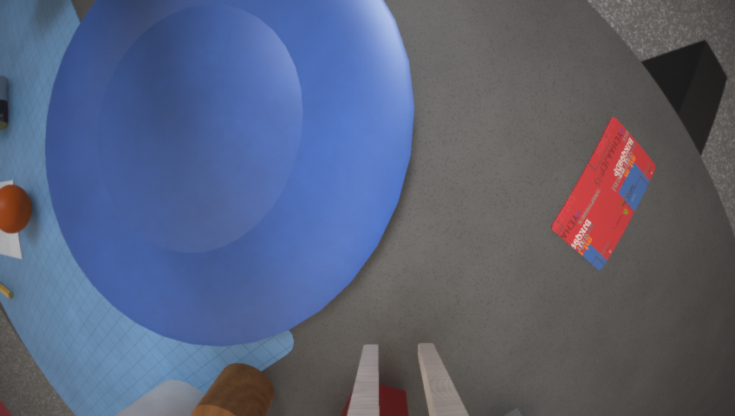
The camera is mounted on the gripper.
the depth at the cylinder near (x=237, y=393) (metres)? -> 0.159 m.
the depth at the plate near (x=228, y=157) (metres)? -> 0.168 m.
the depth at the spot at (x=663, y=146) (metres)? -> 0.161 m.
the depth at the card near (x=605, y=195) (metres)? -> 0.167 m.
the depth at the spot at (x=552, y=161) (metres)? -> 0.167 m.
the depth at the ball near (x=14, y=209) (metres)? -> 0.154 m.
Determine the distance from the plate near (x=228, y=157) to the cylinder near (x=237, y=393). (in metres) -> Roughly 0.137 m in a straight line.
